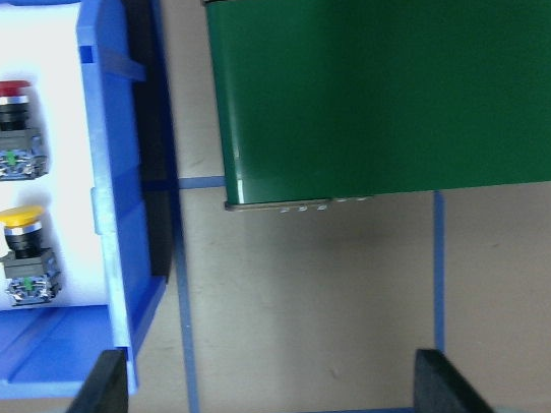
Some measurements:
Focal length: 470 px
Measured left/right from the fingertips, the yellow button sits 0.186 metres left.
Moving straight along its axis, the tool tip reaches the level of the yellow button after 0.220 metres.
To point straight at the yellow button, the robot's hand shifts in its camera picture up.
